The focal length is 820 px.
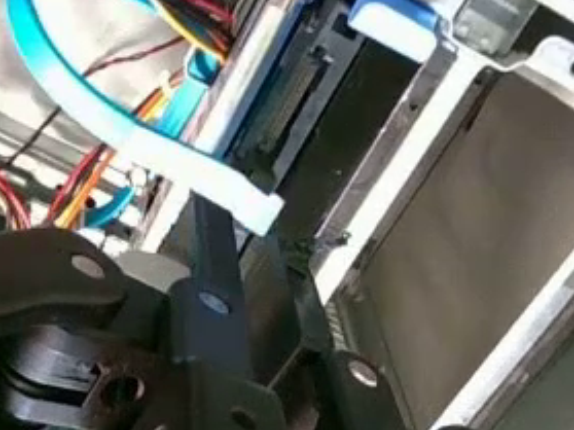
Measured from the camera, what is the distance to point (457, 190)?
30.3cm

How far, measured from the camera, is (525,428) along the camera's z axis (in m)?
0.18

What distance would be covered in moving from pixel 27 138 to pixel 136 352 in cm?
24.5

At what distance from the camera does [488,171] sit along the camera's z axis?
285mm

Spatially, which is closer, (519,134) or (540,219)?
(540,219)

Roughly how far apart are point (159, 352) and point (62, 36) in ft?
0.78

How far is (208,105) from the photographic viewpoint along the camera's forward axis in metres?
0.20

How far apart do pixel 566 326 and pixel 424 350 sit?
94mm

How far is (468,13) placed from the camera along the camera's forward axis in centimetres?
17.0

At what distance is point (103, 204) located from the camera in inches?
10.86

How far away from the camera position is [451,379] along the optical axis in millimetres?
246

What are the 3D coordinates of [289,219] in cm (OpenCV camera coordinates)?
(0.0, 0.1, 18.6)

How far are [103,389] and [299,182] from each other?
87mm

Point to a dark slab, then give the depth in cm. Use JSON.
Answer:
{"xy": [287, 103], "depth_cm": 17.8}

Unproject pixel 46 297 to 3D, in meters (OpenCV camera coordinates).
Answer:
(-0.030, 0.010, 0.097)

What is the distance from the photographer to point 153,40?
320 millimetres

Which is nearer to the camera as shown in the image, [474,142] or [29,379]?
[29,379]

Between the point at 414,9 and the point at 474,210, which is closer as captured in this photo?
the point at 414,9
